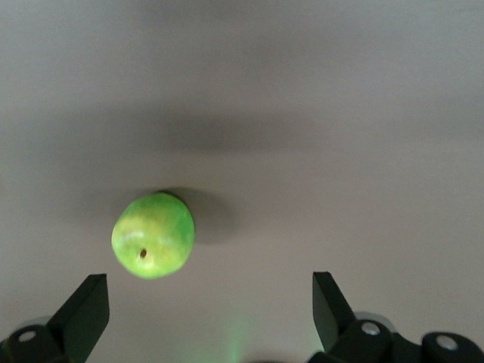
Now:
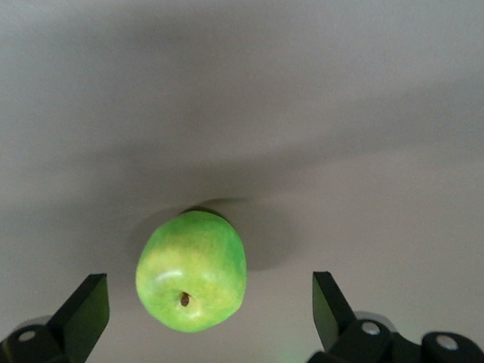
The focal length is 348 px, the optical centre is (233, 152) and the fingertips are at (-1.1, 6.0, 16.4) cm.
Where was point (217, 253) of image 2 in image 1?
[169, 225]
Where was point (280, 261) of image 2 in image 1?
[227, 239]
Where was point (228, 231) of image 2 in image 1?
[182, 211]
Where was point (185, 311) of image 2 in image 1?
[143, 261]
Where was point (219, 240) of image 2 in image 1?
[173, 216]
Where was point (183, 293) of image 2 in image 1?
[142, 248]
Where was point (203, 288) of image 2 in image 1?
[155, 247]
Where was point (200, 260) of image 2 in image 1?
[156, 228]
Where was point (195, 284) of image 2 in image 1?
[150, 243]
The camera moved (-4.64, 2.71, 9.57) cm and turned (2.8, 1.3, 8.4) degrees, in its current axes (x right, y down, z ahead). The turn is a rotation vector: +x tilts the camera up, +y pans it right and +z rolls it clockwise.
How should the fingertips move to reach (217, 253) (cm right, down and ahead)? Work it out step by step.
In image 1: (169, 225)
Lens distortion: small
With the camera's turn undone = (169, 225) rotated by (-2.8, -1.3, -8.4) degrees = (173, 253)
Shift in x = 173 - 217 = -44 px
Pixels from centre = 173 - 233 = -60 px
Depth = (focal length * move right - pixels from centre * move ahead) / shift = (348 * (-4.64) - (-60) * 9.57) / (-44) = (-1614.72 - (-574.2)) / (-44) = -1040.52 / (-44) = 23.6 cm
Right of the camera = (x - centre x) * depth / focal length = (217 - 233) * 23.6 / 348 = -1.1 cm
Down from the camera = (y - centre y) * depth / focal length = (253 - 152) * 23.6 / 348 = 6.8 cm
Offset = (right, down, depth) - fingertips = (-1.1, 6.8, 23.6) - (-1.1, 6.0, 16.4) = (0.0, 0.8, 7.2) cm
If I closed now, would that point be between the fingertips? no
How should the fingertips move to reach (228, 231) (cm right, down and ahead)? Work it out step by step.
In image 1: (182, 211)
Lens distortion: small
With the camera's turn undone = (182, 211) rotated by (-2.8, -1.3, -8.4) degrees = (184, 236)
Shift in x = 184 - 228 = -44 px
Pixels from centre = 184 - 233 = -49 px
Depth = (focal length * move right - pixels from centre * move ahead) / shift = (348 * (-4.64) - (-49) * 9.57) / (-44) = (-1614.72 - (-468.93)) / (-44) = -1145.79 / (-44) = 26.0 cm
Right of the camera = (x - centre x) * depth / focal length = (228 - 233) * 26.0 / 348 = -0.4 cm
Down from the camera = (y - centre y) * depth / focal length = (231 - 152) * 26.0 / 348 = 5.9 cm
Offset = (right, down, depth) - fingertips = (-0.4, 5.9, 26.0) - (-1.1, 6.0, 16.4) = (0.7, -0.1, 9.6) cm
If I closed now, would that point be between the fingertips? no
